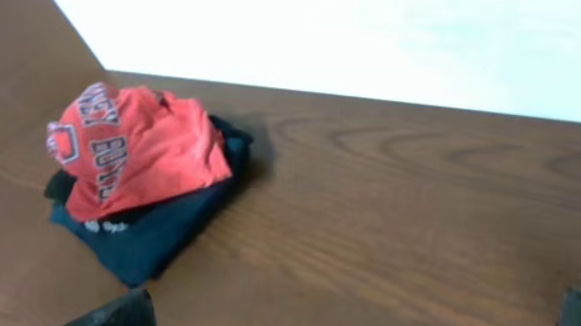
Query: Range to the red garment?
Result: 562 millimeters
Query: is the red garment over 350 millimeters wide
True or false?
Result: false
